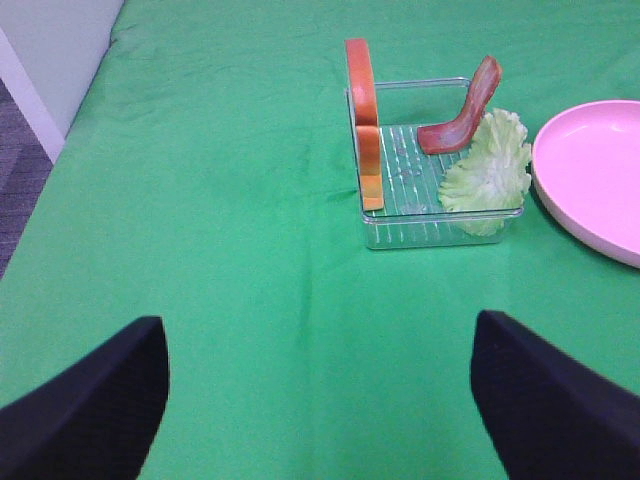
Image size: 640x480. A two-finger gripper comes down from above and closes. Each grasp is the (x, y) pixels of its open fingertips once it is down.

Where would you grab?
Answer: [[337, 118], [386, 116]]

